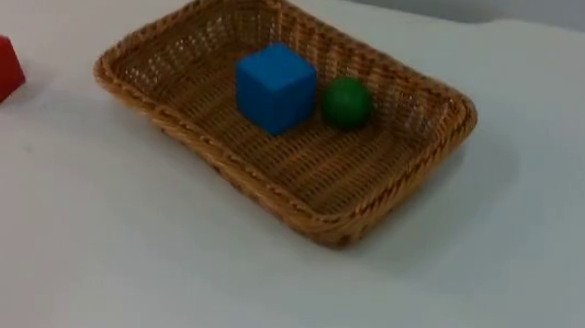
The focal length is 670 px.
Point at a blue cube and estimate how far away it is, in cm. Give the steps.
Pixel: (277, 82)
Edge pixels: (238, 109), (313, 67)
Size in the image = sqrt((313 - 238)^2 + (109 - 67)^2) = 86 px
Physical size ≈ 7.7 cm
Depth = focal length * physical size / size in the image = 670 * 7.7 / 86 = 60.0 cm
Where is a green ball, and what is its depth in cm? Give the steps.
Pixel: (347, 103)
Edge pixels: (347, 77), (347, 128)
Size in the image = 128 - 77 = 51 px
Physical size ≈ 4.4 cm
Depth = focal length * physical size / size in the image = 670 * 4.4 / 51 = 57.8 cm
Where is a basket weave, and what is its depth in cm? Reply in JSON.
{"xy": [330, 181], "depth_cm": 55.6}
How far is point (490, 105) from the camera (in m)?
0.659
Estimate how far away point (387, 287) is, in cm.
50.2
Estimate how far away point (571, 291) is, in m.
0.510
